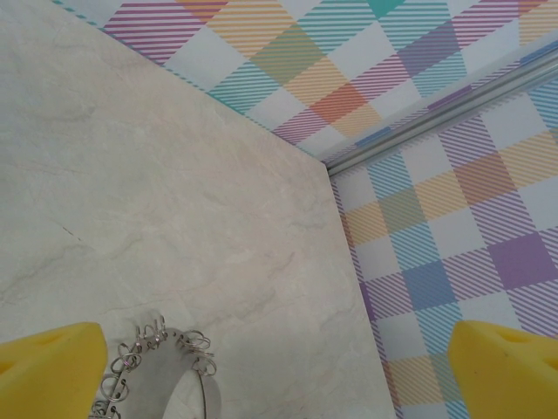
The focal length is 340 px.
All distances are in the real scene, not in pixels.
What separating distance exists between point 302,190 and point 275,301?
0.888 feet

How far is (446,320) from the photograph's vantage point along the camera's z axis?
27.13 inches

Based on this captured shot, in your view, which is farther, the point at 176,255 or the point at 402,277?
the point at 402,277

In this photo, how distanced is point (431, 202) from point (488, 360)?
73.6 cm

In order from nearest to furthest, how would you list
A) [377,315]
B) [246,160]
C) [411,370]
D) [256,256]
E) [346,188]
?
[256,256]
[246,160]
[411,370]
[377,315]
[346,188]

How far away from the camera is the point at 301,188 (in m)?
0.678

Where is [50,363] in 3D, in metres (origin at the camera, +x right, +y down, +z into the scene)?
(-0.048, 0.033, 0.072)

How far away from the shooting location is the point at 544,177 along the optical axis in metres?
0.639

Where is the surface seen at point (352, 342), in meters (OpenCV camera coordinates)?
(0.141, 0.237, 0.613)

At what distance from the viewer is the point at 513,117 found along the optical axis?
0.685 meters

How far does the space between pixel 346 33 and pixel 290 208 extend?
291 millimetres

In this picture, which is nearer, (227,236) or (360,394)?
(227,236)

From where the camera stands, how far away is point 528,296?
0.620 meters

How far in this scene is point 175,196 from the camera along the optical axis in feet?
1.299

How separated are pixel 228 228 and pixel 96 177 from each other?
0.179 m

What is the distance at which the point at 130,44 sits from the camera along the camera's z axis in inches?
17.47

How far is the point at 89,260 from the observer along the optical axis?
28.8cm

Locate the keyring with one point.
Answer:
(193, 345)
